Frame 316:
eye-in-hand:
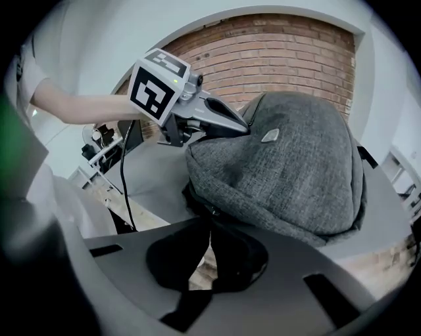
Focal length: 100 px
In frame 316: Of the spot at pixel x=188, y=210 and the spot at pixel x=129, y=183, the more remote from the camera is the spot at pixel x=129, y=183.
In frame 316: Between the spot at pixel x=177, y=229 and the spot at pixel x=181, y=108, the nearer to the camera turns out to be the spot at pixel x=177, y=229.
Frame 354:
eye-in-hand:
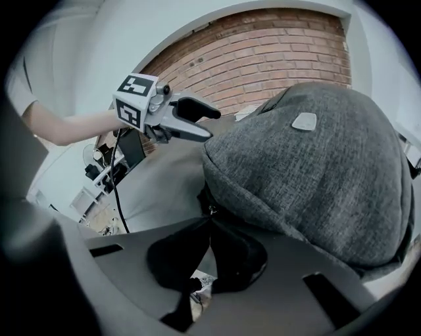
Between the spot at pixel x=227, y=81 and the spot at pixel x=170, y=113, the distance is 25 in.
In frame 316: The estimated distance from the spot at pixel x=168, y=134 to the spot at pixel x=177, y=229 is 5 in.
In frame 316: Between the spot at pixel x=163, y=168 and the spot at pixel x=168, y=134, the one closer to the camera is the spot at pixel x=168, y=134.
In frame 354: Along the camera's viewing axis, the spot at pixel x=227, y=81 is 21 in out.
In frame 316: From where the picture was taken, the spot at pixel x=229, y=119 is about 6 in away.
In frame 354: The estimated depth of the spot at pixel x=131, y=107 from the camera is 4 in.
